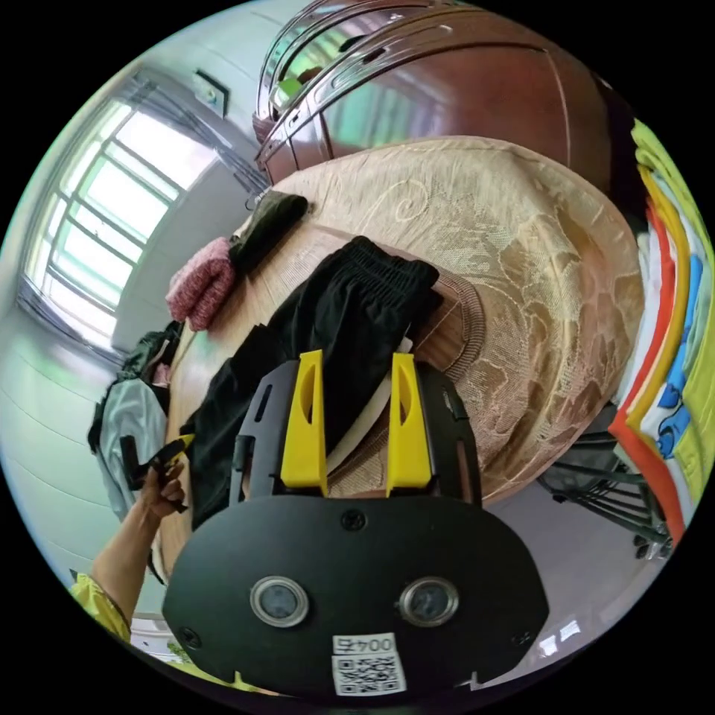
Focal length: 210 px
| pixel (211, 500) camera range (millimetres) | 356 |
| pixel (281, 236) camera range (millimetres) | 744 |
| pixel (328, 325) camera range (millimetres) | 303 |
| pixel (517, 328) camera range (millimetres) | 196 |
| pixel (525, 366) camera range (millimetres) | 192 |
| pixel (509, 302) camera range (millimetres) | 205 |
